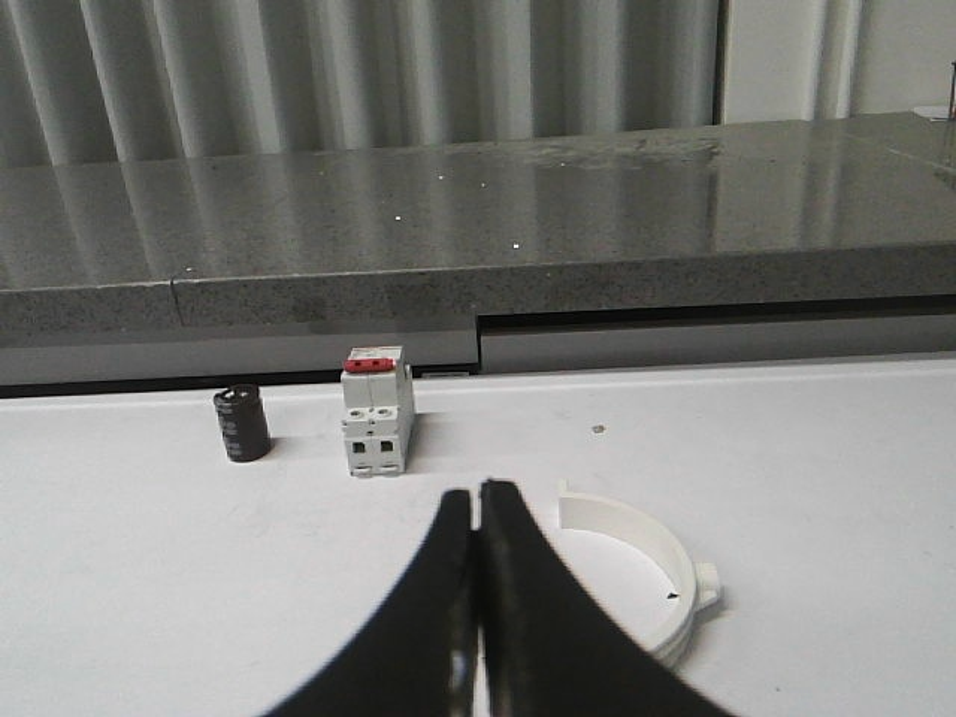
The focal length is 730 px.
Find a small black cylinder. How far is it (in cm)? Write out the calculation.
Pixel: (236, 404)
Edge pixels: (233, 386), (252, 459)
Apparent size = √((252 - 233)² + (459 - 386)²) = 75 px
Physical size ≈ 5.2 cm
Depth = focal length × physical size / apparent size = 730 × 5.2 / 75 = 50.6 cm
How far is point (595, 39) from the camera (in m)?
1.044
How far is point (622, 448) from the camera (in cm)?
48.6
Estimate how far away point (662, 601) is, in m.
0.363
